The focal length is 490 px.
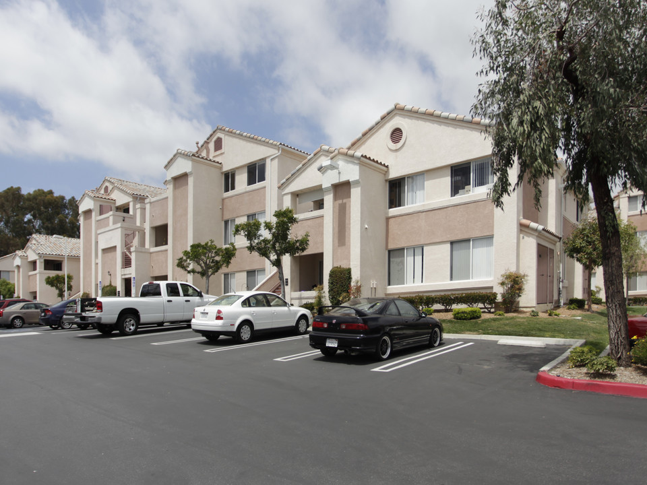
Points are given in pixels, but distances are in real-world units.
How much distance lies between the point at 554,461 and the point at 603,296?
32.9 metres

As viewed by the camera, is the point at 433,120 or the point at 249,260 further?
the point at 249,260

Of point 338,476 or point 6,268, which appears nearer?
point 338,476

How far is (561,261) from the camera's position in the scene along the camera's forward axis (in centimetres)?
2429

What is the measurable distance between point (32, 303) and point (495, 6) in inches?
1059

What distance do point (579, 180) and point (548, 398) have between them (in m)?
4.76

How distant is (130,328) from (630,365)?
49.2ft

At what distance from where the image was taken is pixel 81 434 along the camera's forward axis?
5918 millimetres

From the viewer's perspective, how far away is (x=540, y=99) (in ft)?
29.6

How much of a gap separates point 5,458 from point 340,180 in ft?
60.5

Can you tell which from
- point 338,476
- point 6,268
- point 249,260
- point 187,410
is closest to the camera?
point 338,476

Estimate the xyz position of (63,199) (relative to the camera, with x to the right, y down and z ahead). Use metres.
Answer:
(-39.20, -6.44, 72.78)

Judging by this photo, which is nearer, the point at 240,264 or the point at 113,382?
the point at 113,382

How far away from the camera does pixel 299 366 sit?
1076 cm

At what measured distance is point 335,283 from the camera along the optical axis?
864 inches

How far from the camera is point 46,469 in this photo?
15.8 ft

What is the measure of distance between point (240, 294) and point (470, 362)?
23.4ft

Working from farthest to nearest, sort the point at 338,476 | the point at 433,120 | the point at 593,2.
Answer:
the point at 433,120
the point at 593,2
the point at 338,476

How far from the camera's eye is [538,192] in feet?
34.6

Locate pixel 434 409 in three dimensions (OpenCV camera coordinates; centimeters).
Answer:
(160, 242, 723)

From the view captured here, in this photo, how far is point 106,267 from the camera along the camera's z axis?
122ft

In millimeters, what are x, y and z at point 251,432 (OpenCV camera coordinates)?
(-894, 2334, 6052)

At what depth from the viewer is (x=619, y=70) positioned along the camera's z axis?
884 centimetres
